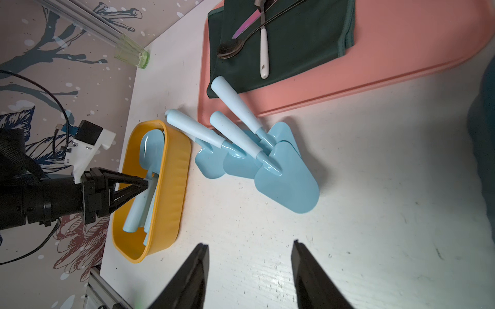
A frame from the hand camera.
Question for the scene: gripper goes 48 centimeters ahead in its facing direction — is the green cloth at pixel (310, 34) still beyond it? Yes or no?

no

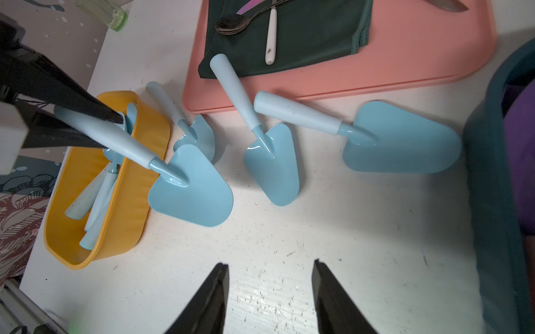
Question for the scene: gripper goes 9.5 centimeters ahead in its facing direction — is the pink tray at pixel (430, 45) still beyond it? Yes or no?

yes

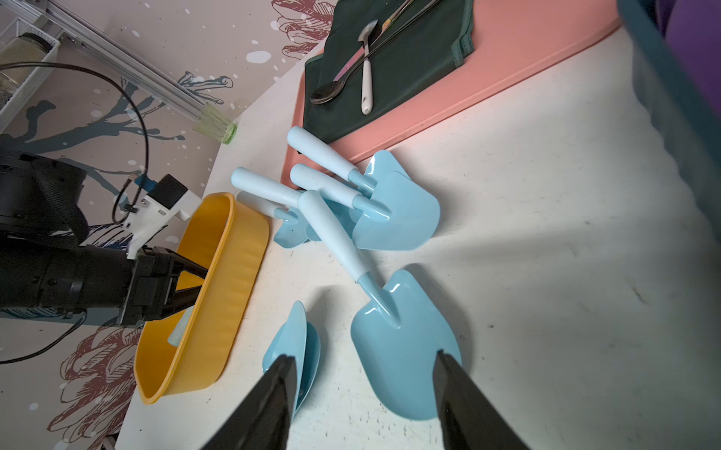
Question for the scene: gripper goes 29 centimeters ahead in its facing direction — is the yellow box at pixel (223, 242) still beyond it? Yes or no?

no

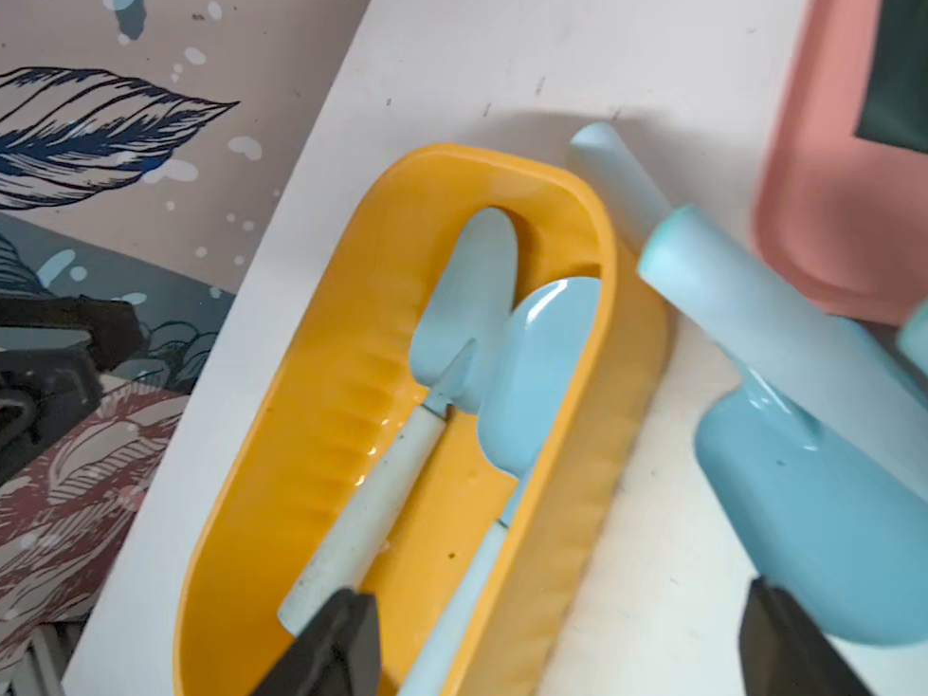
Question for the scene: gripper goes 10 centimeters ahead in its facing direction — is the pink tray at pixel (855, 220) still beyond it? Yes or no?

yes

